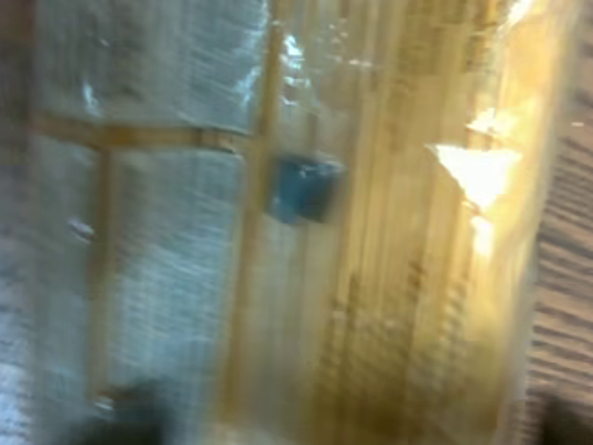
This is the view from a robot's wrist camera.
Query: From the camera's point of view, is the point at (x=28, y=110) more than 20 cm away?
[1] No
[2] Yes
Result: [1]
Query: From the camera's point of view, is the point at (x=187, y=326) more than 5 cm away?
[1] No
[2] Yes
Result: [2]
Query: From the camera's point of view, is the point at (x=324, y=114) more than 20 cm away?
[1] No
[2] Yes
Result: [1]
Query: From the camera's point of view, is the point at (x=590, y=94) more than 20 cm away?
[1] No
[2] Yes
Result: [1]
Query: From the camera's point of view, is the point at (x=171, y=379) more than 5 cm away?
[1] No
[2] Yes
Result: [2]
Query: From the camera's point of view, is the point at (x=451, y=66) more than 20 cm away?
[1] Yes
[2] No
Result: [2]
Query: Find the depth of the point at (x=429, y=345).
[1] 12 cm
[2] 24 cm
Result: [1]
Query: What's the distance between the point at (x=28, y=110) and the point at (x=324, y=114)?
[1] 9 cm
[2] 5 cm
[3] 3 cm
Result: [2]
